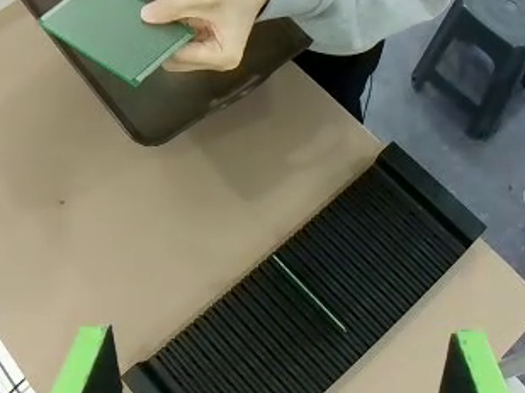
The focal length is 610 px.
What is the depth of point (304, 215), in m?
0.836
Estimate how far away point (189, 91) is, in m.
0.739
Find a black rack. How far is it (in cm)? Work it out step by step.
Location: (257, 359)
Edges: (265, 259), (354, 362)
Span in pixels = √((354 − 265)² + (362 − 259)²) = 136 px
Real span ≈ 17.6 cm
Distance from the camera = focal length × real span ÷ span in pixels = 610 × 17.6 ÷ 136 = 78.9 cm
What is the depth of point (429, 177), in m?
0.809
